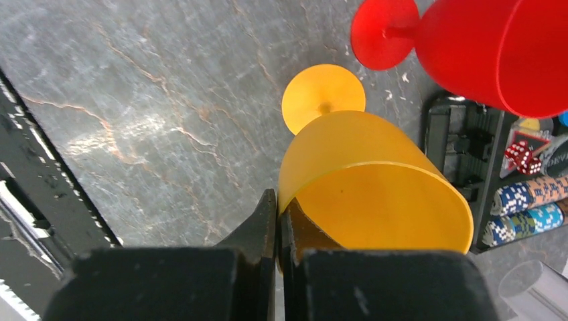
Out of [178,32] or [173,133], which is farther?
[173,133]

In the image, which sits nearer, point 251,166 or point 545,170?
point 251,166

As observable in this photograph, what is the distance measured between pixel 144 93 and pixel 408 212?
9.20 inches

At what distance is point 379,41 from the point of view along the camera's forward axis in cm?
28.3

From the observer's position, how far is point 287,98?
0.25 metres

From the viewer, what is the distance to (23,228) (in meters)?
0.28

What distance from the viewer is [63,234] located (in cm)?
29.3

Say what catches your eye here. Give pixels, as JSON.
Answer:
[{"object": "red wine glass", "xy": [482, 47]}, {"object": "yellow wine glass", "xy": [362, 168]}]

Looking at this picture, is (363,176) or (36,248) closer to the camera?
(363,176)

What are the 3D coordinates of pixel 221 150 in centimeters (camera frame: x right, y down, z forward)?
(-6.3, -1.1, 29.7)

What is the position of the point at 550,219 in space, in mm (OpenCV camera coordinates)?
(350, 76, 376)

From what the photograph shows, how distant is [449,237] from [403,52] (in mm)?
229

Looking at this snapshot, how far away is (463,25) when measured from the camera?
0.15 m

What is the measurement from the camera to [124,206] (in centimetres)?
29.9

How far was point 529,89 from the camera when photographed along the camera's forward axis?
0.559ft

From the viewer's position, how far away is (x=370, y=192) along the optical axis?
6.44 inches

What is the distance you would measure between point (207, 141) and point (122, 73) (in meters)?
0.09

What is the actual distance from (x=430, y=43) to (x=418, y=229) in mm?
119
